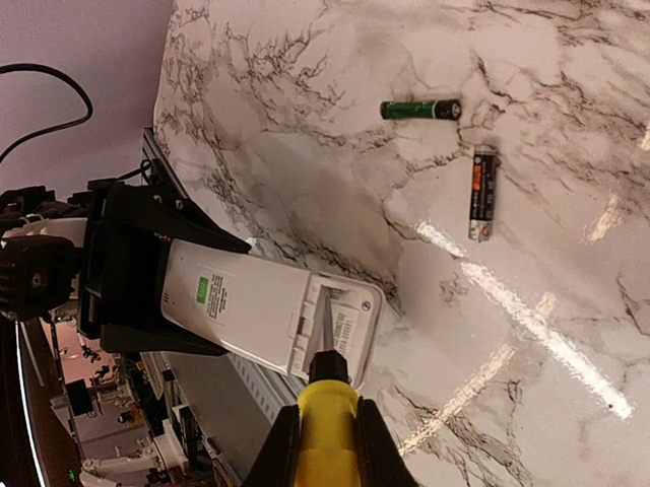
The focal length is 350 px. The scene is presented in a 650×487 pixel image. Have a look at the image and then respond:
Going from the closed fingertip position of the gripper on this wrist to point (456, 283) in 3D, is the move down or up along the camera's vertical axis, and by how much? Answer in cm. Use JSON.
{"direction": "up", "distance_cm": 3.0}

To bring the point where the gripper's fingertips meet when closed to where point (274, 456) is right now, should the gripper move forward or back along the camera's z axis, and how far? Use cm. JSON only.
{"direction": "back", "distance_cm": 2.7}

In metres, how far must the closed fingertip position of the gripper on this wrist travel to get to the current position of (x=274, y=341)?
0.077

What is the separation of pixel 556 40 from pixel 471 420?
0.623 feet

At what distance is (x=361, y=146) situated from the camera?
0.648ft

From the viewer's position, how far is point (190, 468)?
0.821 metres

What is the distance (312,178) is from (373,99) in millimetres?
73

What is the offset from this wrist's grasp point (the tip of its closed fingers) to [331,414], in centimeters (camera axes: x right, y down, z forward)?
(0.2, -0.5, -0.8)

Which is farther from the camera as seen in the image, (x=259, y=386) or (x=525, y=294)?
(x=259, y=386)

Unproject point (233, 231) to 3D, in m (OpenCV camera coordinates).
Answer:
(-0.085, -0.009, 0.347)

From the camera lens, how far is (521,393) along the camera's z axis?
0.455ft

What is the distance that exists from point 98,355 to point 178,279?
3812mm

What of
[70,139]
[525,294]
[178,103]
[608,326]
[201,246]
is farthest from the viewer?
[70,139]

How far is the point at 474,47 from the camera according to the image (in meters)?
0.132

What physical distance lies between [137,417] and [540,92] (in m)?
3.706

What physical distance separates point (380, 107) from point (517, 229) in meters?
0.098

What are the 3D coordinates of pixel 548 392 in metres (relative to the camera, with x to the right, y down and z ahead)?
(0.107, 0.070, 0.127)

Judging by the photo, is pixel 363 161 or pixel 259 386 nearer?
pixel 363 161

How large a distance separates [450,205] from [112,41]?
601 millimetres

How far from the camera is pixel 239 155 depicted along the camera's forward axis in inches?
12.38

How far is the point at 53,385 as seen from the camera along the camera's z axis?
3034 millimetres

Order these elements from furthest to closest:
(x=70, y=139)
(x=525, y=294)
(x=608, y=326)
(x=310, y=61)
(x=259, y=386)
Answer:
(x=70, y=139), (x=259, y=386), (x=310, y=61), (x=525, y=294), (x=608, y=326)

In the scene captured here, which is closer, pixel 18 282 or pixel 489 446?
pixel 18 282

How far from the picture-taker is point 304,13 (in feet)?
0.704

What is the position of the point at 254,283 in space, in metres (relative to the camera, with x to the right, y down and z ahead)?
(-0.032, 0.022, 0.177)

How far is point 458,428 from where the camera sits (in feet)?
0.557

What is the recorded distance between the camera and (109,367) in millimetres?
2968
